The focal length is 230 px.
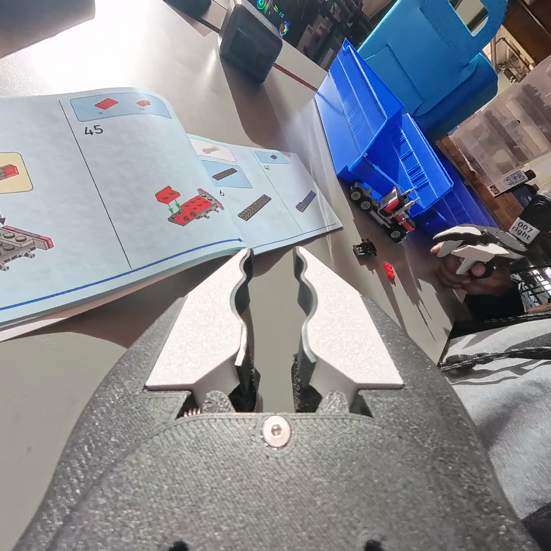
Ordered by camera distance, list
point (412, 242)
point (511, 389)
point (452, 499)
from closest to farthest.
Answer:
point (452, 499)
point (511, 389)
point (412, 242)

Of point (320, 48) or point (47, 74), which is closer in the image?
point (47, 74)

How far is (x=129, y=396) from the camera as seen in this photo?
0.200 feet

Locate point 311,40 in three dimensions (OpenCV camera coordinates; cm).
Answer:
(48.5, -319.4, 313.9)

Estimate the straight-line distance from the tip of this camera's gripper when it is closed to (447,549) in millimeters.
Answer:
133

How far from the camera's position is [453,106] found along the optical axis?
580mm

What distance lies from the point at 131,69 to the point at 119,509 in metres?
0.303

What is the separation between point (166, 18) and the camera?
0.285 m

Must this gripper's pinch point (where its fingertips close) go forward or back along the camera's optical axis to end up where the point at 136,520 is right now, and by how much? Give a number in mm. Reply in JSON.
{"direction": "back", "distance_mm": 113}

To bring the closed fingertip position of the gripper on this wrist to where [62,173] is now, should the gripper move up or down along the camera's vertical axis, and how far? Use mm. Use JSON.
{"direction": "up", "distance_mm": 40}

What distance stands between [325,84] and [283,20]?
329.9cm

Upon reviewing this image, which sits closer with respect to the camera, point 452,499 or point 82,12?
point 452,499

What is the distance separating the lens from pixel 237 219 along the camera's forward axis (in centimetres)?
19.8

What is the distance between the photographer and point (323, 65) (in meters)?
3.479

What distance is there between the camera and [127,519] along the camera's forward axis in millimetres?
39

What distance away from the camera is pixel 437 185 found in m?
0.440

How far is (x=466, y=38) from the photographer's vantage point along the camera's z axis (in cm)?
52.0

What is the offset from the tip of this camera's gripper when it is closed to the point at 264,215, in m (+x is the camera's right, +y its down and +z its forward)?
(-0.011, -0.043, 0.076)

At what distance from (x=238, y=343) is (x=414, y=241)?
1.727ft

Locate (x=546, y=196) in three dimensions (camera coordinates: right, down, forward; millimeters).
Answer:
(413, -120, 352)

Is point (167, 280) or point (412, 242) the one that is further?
point (412, 242)

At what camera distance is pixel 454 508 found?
4.0 cm

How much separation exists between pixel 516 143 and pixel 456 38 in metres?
1.289

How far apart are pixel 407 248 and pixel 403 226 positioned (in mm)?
66

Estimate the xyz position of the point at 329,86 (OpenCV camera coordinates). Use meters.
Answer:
(0.109, -0.377, 0.462)

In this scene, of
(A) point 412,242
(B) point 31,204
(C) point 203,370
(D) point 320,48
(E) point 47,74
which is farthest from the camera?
(D) point 320,48

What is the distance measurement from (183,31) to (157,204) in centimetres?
31.9
